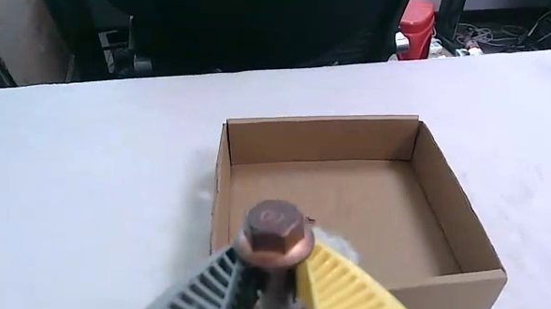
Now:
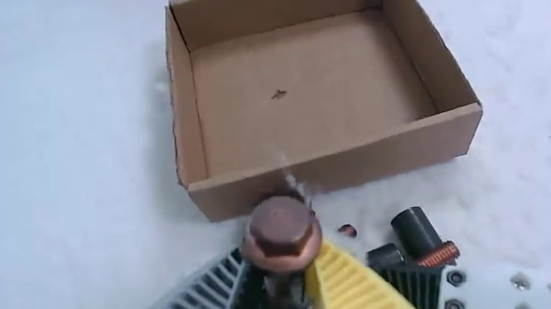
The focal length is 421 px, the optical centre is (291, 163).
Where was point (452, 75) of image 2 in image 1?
[478, 237]
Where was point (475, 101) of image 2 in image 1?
[500, 267]
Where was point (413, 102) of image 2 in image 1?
[435, 257]
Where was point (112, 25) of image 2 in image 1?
[166, 129]
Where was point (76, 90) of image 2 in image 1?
[119, 180]
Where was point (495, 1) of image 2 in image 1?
[515, 175]
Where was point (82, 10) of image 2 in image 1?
[142, 111]
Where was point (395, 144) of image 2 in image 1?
[420, 294]
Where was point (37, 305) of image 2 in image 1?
out of view
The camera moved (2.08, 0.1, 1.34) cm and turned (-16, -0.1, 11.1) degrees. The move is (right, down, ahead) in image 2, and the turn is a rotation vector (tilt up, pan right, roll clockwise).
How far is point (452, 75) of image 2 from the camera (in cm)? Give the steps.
Same point in image 1: (478, 237)
Lens distortion: small
Without the rotation = (478, 237) rotated by (16, 0.1, -11.1) degrees = (479, 82)
Shift in x = 479 − 452 = 27 px
Pixels from centre = 479 − 291 = 188 px
Depth = (focal length × move right − pixels from centre × move ahead) ÷ shift = (421 × 2.08 − 188 × 1.34) ÷ 27 = (875.68 − 251.92) ÷ 27 = 623.76 ÷ 27 = 23.1 cm
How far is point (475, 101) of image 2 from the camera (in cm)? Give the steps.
Same point in image 1: (500, 267)
Lens distortion: small
Without the rotation = (500, 267) rotated by (16, 0.1, -11.1) degrees = (502, 107)
Shift in x = 502 − 475 = 27 px
Pixels from centre = 502 − 291 = 211 px
Depth = (focal length × move right − pixels from centre × move ahead) ÷ shift = (421 × 2.08 − 211 × 1.34) ÷ 27 = (875.68 − 282.74) ÷ 27 = 592.94 ÷ 27 = 22.0 cm
